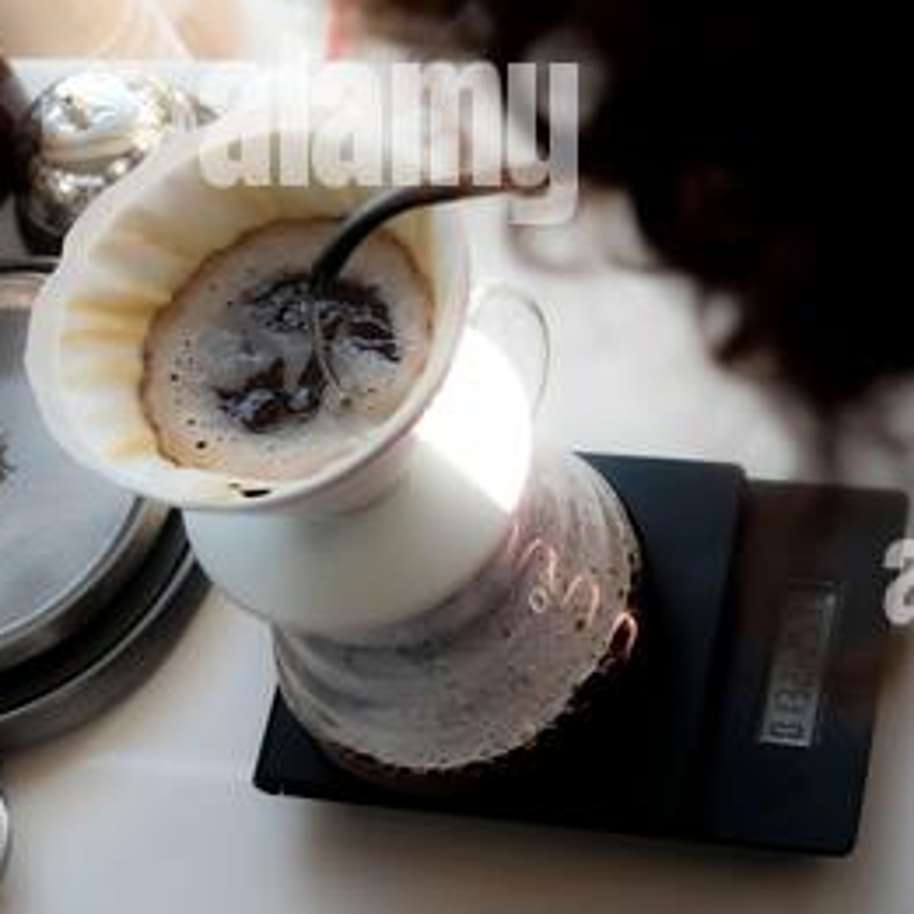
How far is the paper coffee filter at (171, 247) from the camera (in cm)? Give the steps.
Edge pixels: (30, 321), (465, 321)
Actual span ~ 15.4 cm
Apparent span = 465 - 30 = 435 px
Focal length ~ 2120 px
Depth = focal length * actual span / apparent span = 2120 * 15.4 / 435 = 75.1 cm
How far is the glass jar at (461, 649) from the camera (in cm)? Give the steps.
Edge pixels: (312, 738), (633, 528)
Actual span ~ 13.9 cm
Apparent span = sqrt((633 - 312)**2 + (738 - 528)**2) = 384 px
Depth = focal length * actual span / apparent span = 2120 * 13.9 / 384 = 76.7 cm
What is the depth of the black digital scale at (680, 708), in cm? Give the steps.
Edge pixels: (271, 700), (869, 770)
Actual span ~ 22.5 cm
Apparent span = sqrt((869 - 271)**2 + (770 - 700)**2) = 602 px
Depth = focal length * actual span / apparent span = 2120 * 22.5 / 602 = 79.2 cm
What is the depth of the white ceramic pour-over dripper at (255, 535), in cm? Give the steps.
Edge pixels: (92, 203), (490, 562)
Actual span ~ 18.5 cm
Apparent span = sqrt((490 - 92)**2 + (562 - 203)**2) = 536 px
Depth = focal length * actual span / apparent span = 2120 * 18.5 / 536 = 73.2 cm
